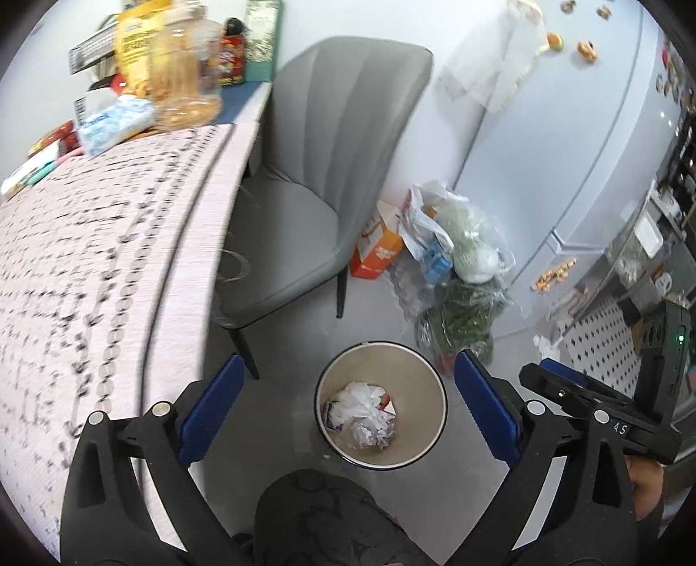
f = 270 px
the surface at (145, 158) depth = 9.7 in
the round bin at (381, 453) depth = 19.3 in
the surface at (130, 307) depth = 5.2 in
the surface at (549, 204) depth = 23.0 in
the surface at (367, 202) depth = 20.2 in
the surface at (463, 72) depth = 23.1 in
